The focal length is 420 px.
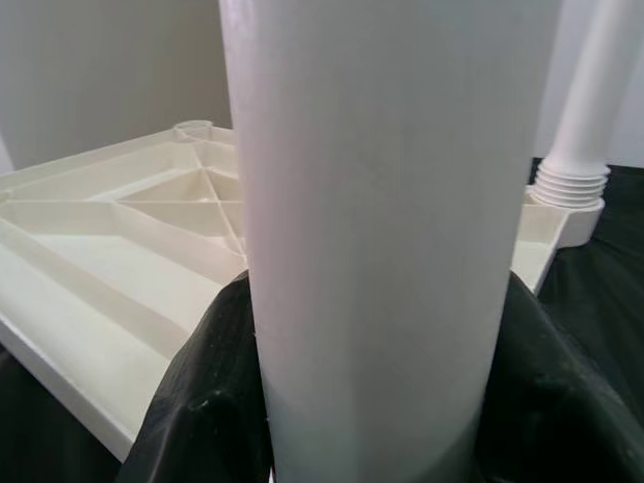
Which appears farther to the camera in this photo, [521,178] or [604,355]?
[604,355]

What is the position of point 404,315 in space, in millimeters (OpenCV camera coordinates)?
(10, 9, 52)

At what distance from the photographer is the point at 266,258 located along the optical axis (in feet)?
0.179

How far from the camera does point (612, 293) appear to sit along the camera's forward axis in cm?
28.3

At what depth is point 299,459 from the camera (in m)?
0.061

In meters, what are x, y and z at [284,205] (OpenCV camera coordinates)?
(-0.005, -0.005, 0.052)

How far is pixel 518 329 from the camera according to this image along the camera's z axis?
0.194 ft

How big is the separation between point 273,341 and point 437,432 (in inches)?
1.00

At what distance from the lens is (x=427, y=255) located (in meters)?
0.051

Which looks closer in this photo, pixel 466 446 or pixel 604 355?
pixel 466 446

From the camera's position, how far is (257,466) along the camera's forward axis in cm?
6.1

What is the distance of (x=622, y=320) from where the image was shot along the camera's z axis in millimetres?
259

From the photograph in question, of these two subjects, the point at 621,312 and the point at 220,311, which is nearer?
the point at 220,311

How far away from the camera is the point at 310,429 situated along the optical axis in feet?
0.189

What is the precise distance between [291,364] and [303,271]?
13 millimetres

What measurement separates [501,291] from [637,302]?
0.288m

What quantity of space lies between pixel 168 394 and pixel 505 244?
4.9 centimetres

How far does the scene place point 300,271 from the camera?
52 mm

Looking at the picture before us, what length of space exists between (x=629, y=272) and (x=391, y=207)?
1.111 ft

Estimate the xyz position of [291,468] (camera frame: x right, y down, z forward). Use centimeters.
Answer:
(-0.5, 3.4, 6.4)
